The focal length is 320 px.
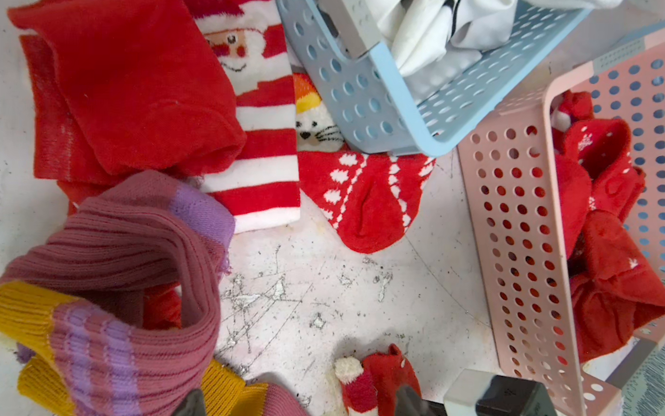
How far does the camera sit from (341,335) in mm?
265

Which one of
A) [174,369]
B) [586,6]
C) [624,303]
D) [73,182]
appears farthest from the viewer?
[624,303]

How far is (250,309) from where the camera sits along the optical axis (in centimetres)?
22.4

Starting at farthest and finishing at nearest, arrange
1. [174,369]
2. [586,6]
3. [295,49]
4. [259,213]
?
1. [586,6]
2. [295,49]
3. [259,213]
4. [174,369]

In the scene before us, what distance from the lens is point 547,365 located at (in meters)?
0.32

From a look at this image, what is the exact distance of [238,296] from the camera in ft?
0.72

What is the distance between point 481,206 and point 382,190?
121mm

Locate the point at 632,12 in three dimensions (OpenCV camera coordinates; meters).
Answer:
(0.377, -0.231, 0.462)

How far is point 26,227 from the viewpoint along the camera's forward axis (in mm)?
157

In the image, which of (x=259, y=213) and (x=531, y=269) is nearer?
(x=259, y=213)

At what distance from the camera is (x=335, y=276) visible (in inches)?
10.19

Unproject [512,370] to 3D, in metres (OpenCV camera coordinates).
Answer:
(0.190, 0.163, 0.355)

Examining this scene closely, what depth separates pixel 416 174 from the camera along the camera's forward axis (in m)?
0.26

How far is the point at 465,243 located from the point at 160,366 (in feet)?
0.98

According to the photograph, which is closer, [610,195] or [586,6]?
[586,6]

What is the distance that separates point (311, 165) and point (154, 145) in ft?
0.33

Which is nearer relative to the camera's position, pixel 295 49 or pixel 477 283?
pixel 295 49

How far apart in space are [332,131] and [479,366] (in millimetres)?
290

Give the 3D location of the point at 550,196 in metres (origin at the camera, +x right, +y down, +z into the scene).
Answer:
(0.160, -0.007, 0.256)

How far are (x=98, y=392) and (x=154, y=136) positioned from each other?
106mm

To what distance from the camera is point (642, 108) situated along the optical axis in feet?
1.19

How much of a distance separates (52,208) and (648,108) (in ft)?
1.69

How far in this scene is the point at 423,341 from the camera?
12.32 inches
